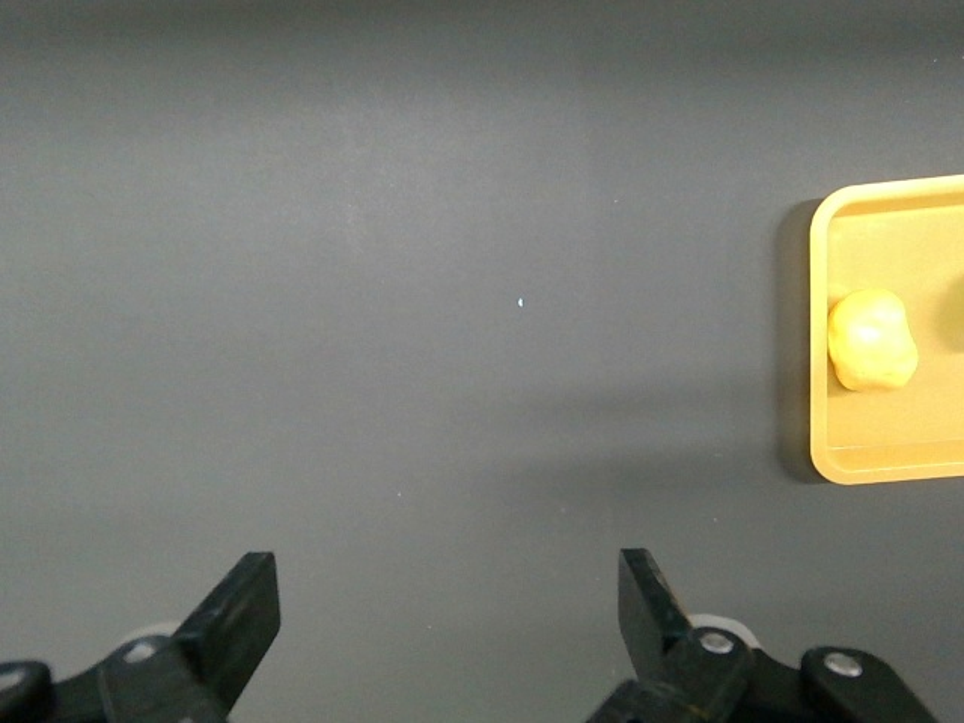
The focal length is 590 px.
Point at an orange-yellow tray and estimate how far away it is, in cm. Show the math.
Position in the image: (892, 234)
Endpoints: (887, 183), (887, 481)
Size in the image = 481 - 183 = 298 px
Real size ~ 26.6 cm
Depth = focal length * real size / size in the image = 590 * 26.6 / 298 = 52.7 cm
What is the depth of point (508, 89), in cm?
50.5
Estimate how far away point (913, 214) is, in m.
0.51
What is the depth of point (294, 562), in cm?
59.2
